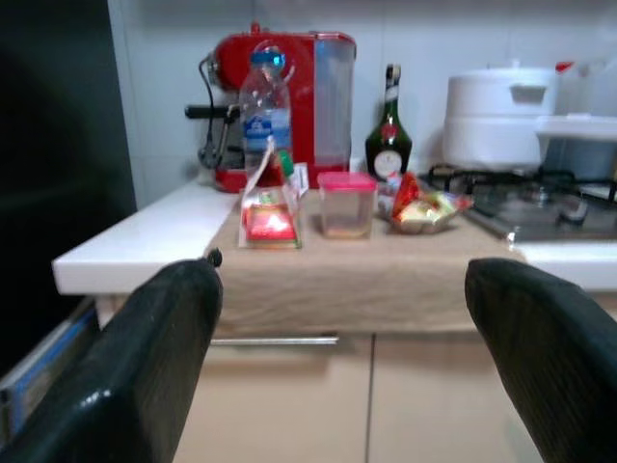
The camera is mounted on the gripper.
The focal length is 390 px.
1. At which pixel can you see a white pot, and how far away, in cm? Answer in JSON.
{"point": [496, 122], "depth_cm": 66.4}
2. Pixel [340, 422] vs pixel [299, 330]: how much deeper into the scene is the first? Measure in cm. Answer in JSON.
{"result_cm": 6.6}
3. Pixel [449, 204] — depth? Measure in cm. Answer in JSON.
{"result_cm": 45.9}
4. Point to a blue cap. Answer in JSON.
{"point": [267, 59]}
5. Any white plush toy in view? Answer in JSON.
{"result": false}
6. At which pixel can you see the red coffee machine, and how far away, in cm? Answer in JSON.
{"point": [303, 106], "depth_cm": 66.5}
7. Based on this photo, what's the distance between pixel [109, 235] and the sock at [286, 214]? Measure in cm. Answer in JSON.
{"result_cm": null}
